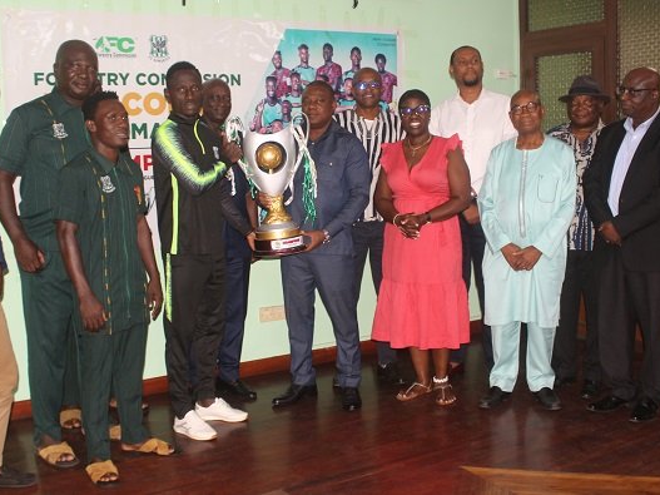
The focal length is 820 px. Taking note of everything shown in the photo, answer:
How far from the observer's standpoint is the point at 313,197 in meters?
4.18

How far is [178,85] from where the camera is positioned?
12.3ft

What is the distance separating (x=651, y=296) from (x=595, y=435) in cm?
73

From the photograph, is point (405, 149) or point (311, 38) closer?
point (405, 149)

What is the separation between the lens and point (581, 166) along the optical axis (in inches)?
174

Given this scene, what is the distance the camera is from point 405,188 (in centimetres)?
423

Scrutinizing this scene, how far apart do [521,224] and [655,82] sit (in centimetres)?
93

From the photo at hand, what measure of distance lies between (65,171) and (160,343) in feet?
6.03

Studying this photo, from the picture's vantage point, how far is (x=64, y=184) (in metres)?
3.22

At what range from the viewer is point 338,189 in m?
4.22

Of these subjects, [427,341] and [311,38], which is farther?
[311,38]

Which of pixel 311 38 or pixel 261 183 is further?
pixel 311 38

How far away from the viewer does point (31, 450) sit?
394 centimetres

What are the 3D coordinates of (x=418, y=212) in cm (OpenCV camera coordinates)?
(45, -18, 421)

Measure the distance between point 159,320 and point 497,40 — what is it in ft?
10.7

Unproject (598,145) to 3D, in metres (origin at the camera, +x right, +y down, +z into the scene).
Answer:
(1.38, -0.52, 4.26)

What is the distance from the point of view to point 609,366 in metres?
4.27

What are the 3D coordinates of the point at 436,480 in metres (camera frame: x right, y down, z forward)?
(0.44, 0.97, 3.44)

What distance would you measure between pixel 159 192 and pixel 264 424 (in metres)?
1.30

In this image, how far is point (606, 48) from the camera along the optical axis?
5.56 metres

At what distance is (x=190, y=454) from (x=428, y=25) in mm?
3448
